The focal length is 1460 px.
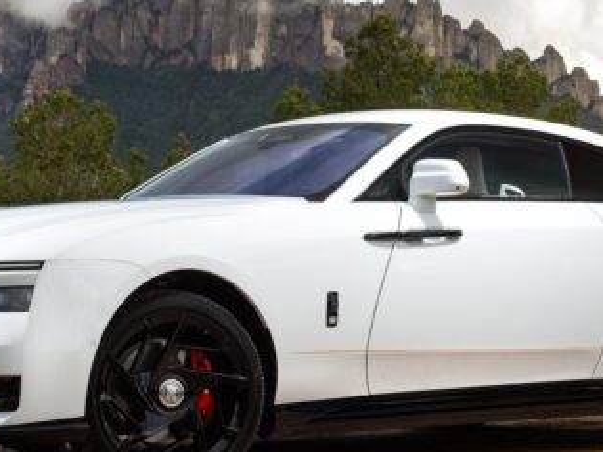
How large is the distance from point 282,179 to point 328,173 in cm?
21

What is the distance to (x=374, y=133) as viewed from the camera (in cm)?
673

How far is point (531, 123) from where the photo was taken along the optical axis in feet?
24.0

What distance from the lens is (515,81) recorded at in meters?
47.7

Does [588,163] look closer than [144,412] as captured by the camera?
No

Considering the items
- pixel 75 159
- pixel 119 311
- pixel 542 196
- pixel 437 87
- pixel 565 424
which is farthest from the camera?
pixel 75 159

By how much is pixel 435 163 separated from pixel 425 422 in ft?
3.74

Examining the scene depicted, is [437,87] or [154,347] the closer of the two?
[154,347]

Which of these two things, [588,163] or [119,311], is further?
[588,163]

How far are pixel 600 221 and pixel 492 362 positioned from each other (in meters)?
0.98

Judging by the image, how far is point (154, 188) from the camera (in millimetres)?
7095

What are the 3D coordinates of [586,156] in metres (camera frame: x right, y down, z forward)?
(1.42, -0.35, 7.29)

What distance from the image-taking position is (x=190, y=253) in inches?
227

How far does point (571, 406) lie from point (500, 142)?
1.31 m

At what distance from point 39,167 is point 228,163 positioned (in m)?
47.6

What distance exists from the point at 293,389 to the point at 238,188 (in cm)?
103

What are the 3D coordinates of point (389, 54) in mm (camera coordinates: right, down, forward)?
(2470, -4804, 40969)

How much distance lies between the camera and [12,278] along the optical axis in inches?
219

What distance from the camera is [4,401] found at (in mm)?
5532

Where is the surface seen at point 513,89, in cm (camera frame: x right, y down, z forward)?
(693, -446, 4762)

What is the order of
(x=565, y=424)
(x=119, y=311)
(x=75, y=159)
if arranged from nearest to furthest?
(x=119, y=311), (x=565, y=424), (x=75, y=159)

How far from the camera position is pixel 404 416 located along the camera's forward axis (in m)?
6.35

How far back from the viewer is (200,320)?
5.77m
